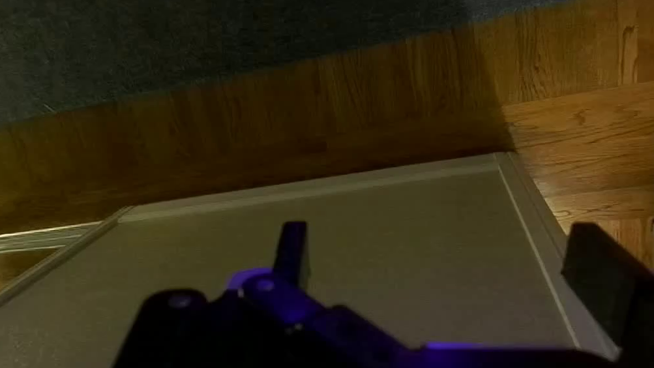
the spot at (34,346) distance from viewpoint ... 98.9 cm
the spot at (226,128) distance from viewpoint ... 164.4 cm
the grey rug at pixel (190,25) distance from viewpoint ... 149.1 cm
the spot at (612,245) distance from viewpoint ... 13.4 cm
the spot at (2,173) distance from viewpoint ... 191.2 cm
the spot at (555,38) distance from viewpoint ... 133.9 cm
